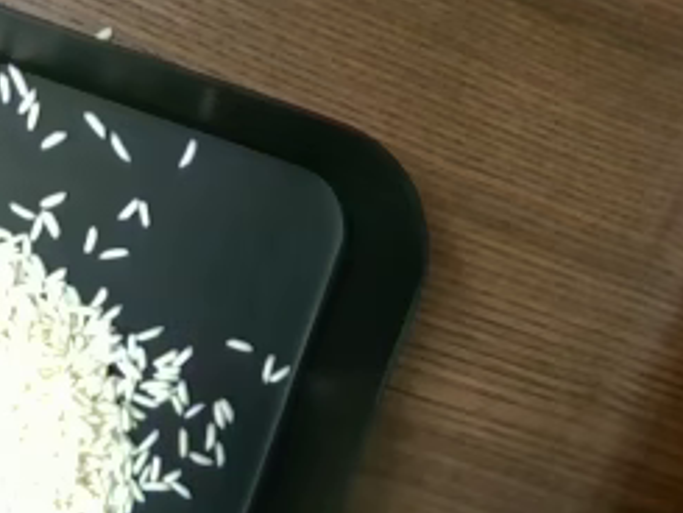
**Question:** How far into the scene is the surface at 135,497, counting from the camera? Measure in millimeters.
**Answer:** 216

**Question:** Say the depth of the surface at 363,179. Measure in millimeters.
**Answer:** 213

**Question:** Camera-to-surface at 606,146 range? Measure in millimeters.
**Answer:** 225

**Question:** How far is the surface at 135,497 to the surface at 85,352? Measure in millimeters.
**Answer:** 38

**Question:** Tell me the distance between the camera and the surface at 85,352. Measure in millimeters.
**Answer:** 209

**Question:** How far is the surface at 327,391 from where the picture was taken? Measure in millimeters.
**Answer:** 217

